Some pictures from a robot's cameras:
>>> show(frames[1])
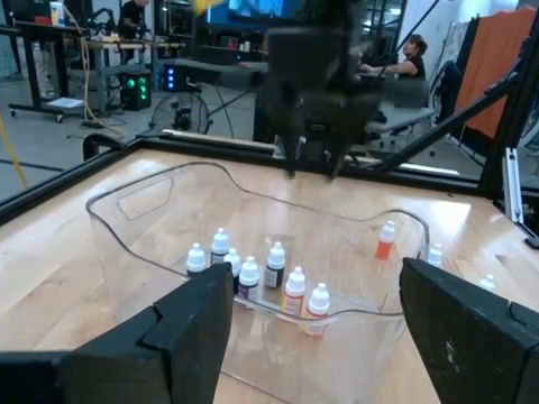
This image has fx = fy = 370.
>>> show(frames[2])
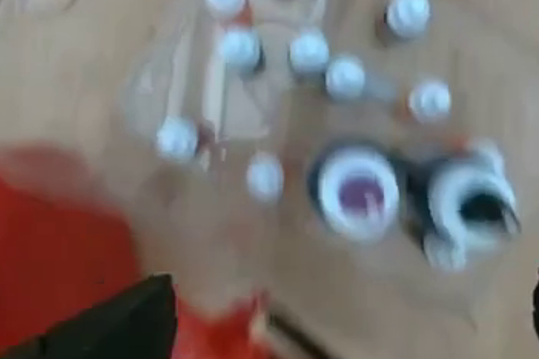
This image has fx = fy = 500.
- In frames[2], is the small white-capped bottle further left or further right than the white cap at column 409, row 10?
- left
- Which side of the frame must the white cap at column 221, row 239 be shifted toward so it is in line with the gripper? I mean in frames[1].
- right
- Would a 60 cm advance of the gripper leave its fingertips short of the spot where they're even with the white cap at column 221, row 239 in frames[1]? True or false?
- false
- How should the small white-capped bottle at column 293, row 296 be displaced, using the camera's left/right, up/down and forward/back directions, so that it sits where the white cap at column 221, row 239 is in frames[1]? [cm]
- 7.4 cm left, 4.7 cm up, 5.0 cm forward
